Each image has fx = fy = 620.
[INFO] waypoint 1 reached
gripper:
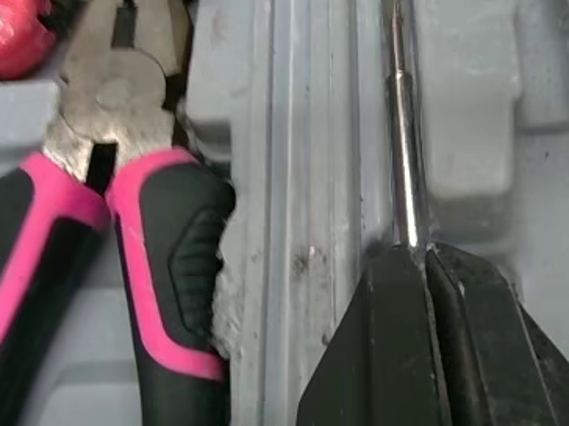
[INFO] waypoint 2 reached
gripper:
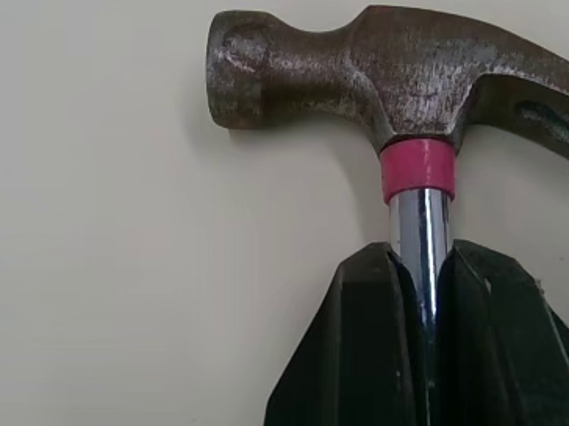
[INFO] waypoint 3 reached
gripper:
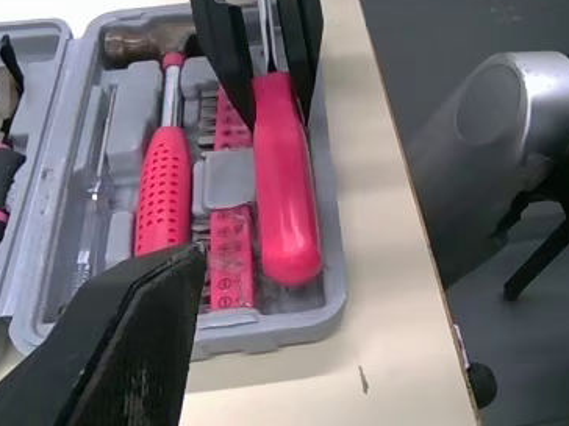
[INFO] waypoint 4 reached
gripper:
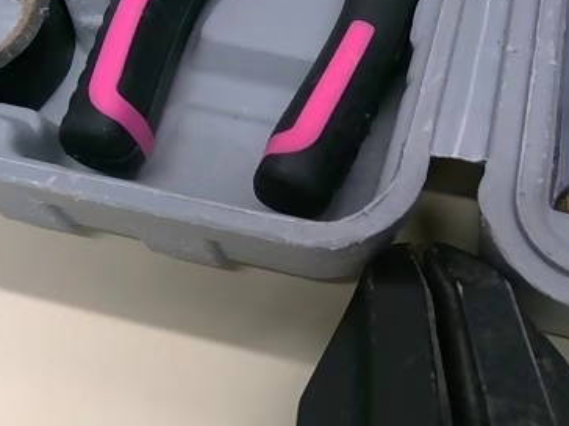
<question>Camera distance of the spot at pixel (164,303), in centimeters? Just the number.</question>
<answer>10.1</answer>
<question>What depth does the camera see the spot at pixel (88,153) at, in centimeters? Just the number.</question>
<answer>9.8</answer>
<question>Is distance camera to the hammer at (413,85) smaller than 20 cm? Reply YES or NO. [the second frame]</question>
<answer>YES</answer>
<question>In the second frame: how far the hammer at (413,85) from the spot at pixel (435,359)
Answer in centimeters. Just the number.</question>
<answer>4.3</answer>
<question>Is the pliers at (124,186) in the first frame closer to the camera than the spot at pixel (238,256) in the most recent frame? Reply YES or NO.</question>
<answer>NO</answer>
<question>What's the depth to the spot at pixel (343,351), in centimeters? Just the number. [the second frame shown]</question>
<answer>6.7</answer>
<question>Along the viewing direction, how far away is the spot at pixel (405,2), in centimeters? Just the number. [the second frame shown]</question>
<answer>11.8</answer>
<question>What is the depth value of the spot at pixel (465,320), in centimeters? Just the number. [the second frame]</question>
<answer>7.7</answer>
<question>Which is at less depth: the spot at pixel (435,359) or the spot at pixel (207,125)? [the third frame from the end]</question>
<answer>spot at pixel (435,359)</answer>
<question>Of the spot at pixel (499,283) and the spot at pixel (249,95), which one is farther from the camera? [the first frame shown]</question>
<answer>spot at pixel (249,95)</answer>
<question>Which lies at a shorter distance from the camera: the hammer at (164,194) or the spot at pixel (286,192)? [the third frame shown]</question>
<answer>spot at pixel (286,192)</answer>
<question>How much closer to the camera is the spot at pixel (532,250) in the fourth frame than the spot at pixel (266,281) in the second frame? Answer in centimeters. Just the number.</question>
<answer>2.6</answer>
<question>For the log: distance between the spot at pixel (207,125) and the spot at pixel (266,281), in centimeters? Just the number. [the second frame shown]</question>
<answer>3.1</answer>
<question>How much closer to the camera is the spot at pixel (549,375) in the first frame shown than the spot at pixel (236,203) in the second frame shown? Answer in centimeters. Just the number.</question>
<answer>4.5</answer>
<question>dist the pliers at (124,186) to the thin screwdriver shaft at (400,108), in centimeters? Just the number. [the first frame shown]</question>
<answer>5.3</answer>
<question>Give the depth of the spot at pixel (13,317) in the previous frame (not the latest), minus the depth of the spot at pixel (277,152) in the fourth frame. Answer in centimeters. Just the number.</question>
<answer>14.1</answer>
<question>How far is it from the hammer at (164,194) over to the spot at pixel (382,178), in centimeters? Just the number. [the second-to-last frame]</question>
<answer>9.2</answer>
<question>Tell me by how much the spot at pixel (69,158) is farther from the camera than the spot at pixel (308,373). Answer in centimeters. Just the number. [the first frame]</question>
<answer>2.8</answer>
